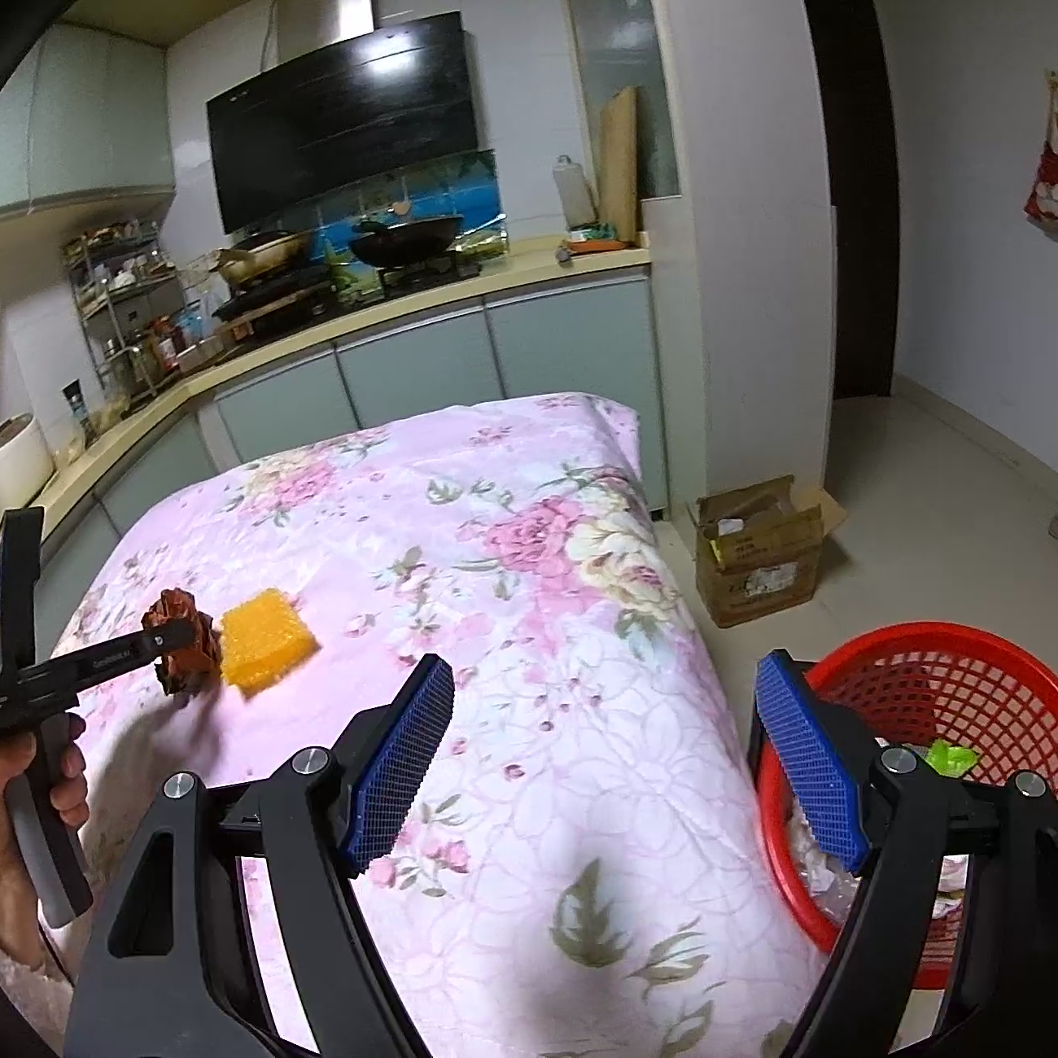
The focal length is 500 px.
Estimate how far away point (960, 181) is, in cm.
118.1
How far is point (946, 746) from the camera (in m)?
0.254
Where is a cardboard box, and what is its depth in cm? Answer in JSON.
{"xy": [761, 538], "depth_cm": 100.5}
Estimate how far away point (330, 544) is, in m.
0.363
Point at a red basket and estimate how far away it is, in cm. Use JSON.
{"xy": [924, 681], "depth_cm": 25.9}
